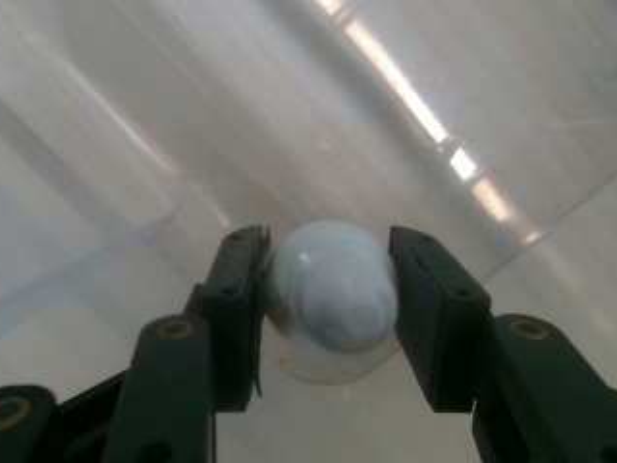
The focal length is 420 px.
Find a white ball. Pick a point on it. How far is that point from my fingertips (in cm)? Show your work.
Where the fingertips would meet: at (319, 255), depth ≈ 11.2 cm
White ball: at (332, 288), depth ≈ 7.7 cm
Ahead = object depth − fingertip depth = 7.7 − 11.2 = -3.5 cm
Right of the fingertips ≈ 0.0 cm
Down from the fingertips ≈ 0.4 cm
Total distance = √(ahead² + right² + down²) = √((-3.5)² + 0.0² + 0.4²) = 3.5 cm
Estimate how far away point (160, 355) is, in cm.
6.4
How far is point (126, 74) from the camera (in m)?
0.138
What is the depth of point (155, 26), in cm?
13.4
